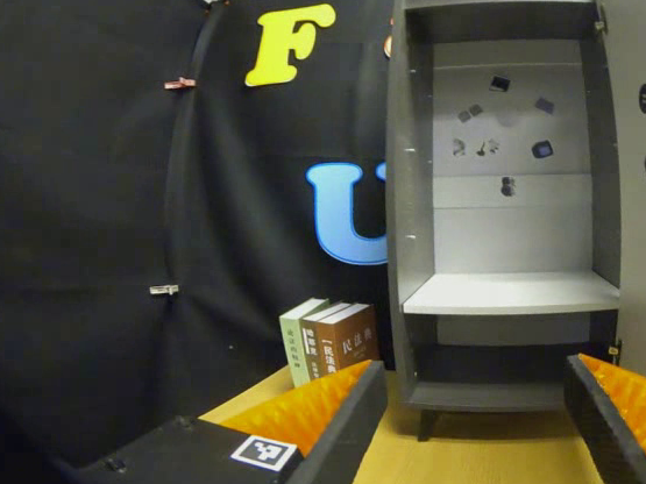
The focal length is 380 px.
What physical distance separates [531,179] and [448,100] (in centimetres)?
28.6

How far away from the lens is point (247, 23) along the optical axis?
1107 millimetres

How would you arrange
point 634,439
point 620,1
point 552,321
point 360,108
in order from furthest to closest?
point 360,108 → point 552,321 → point 620,1 → point 634,439

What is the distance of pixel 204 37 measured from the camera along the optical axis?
45.58 inches

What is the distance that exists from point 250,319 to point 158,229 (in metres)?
0.420

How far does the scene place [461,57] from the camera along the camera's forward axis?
28.97 inches

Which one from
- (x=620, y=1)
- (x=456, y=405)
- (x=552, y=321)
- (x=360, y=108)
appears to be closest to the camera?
(x=620, y=1)

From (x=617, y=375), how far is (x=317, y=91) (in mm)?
1108

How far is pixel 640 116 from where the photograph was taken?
1.018ft

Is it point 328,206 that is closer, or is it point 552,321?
point 552,321

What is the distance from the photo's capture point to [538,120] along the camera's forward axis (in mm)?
675

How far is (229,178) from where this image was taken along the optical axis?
3.703 feet

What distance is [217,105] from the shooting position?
3.726 ft

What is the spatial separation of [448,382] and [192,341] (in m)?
0.885

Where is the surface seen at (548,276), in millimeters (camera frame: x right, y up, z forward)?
(444, -93, 650)

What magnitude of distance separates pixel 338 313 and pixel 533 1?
78.5 cm

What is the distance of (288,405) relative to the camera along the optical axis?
4.90 inches

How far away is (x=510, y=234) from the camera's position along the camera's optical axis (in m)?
0.737

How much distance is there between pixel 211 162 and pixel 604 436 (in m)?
1.206

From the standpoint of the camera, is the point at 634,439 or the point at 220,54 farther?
the point at 220,54

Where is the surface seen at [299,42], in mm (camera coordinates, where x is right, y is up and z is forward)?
(-127, 701, 1050)

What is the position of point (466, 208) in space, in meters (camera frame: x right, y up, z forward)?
(0.314, 0.081, 0.774)

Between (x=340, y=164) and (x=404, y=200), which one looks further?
(x=340, y=164)
